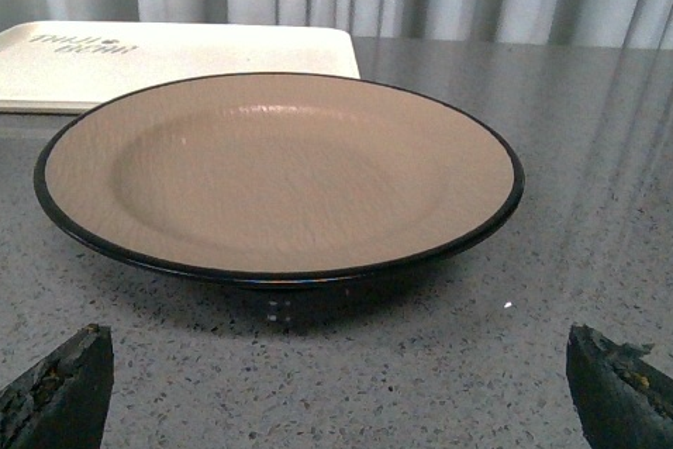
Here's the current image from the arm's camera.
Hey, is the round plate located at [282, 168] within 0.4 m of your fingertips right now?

yes

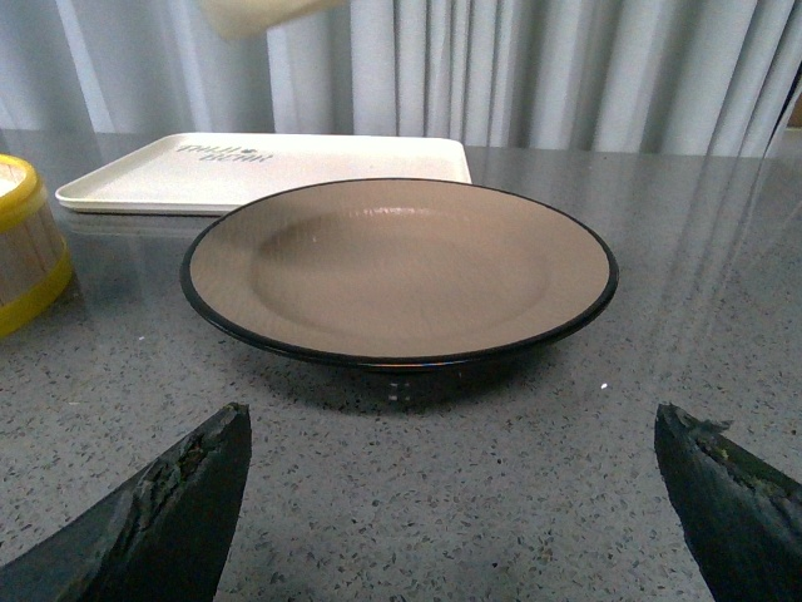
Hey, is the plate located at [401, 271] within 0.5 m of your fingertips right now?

yes

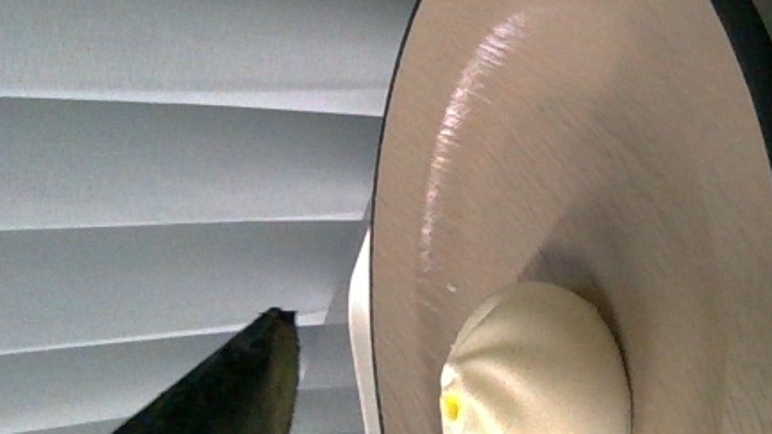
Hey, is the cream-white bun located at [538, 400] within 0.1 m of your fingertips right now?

yes

